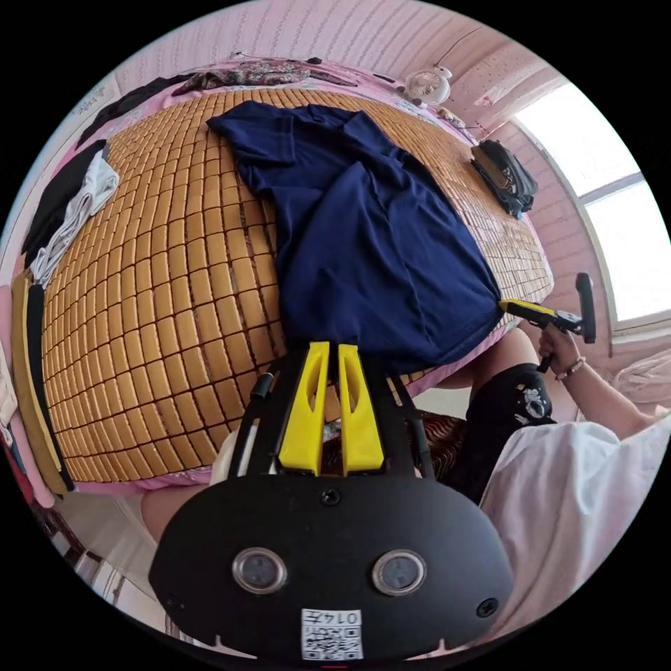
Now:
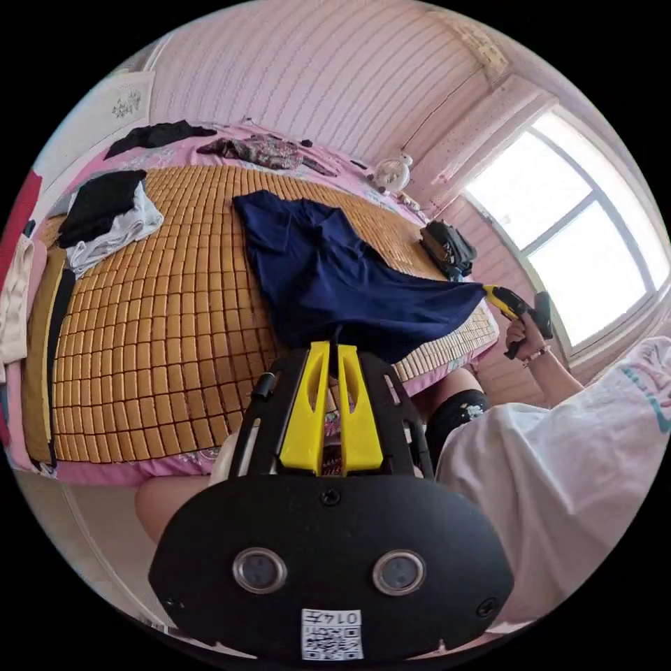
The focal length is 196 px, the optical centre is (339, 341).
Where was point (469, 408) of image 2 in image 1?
[526, 392]
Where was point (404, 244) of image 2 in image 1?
[454, 162]
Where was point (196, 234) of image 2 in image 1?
[159, 177]
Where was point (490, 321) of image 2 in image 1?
[546, 271]
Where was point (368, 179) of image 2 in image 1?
[398, 91]
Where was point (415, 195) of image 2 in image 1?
[457, 113]
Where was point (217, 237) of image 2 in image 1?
[184, 173]
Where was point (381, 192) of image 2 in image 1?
[417, 104]
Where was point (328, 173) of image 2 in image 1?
[346, 83]
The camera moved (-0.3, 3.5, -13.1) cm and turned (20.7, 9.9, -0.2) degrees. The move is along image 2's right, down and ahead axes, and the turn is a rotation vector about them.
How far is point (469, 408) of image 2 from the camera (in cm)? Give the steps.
In image 1: (526, 392)
Lens distortion: too large to triangulate
Depth by eye ≈ 39.9 cm
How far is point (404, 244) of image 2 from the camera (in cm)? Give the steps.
In image 1: (454, 162)
Lens distortion: too large to triangulate
Depth by eye ≈ 76.7 cm
